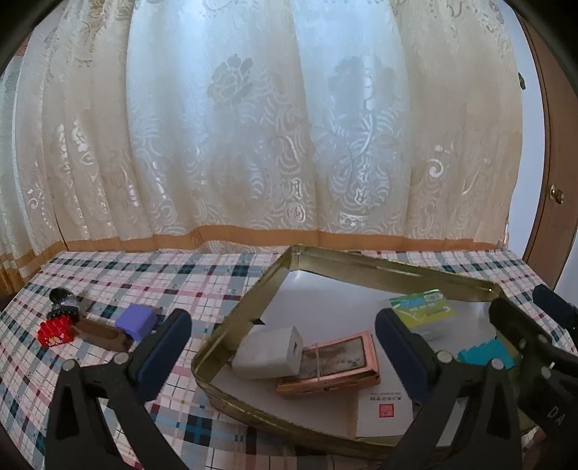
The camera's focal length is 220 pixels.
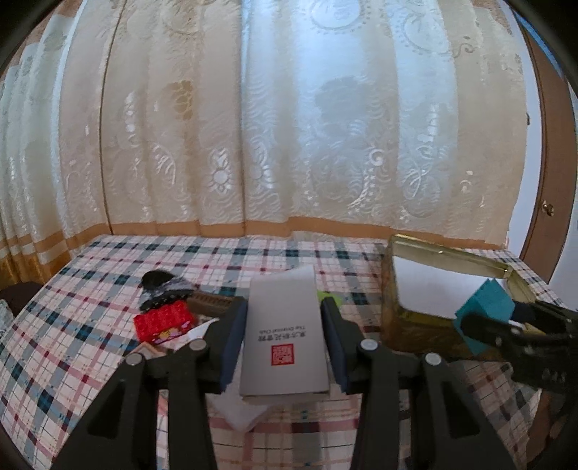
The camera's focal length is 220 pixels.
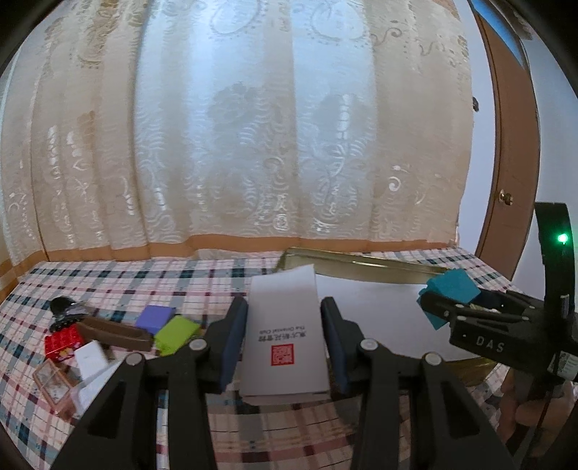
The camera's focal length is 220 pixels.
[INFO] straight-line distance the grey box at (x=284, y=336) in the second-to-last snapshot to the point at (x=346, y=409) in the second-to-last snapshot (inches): 4.3
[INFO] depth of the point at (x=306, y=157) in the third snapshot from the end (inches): 10.9
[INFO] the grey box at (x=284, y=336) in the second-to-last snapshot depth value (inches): 4.0
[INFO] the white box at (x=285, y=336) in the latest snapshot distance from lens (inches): 4.0
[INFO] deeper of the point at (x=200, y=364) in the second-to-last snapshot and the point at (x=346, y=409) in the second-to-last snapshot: point at (x=346, y=409) in the second-to-last snapshot
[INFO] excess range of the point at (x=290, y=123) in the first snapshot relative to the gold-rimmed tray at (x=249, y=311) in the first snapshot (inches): 2.0
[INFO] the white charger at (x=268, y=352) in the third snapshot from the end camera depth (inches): 5.7
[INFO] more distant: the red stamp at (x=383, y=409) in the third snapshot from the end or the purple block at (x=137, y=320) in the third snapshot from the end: purple block
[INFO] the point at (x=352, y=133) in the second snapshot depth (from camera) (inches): 12.8
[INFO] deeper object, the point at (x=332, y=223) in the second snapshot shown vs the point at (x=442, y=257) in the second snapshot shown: point at (x=332, y=223) in the second snapshot shown
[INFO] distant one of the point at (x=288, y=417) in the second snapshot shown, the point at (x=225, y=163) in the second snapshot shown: point at (x=225, y=163) in the second snapshot shown
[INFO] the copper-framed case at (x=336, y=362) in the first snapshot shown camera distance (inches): 5.4
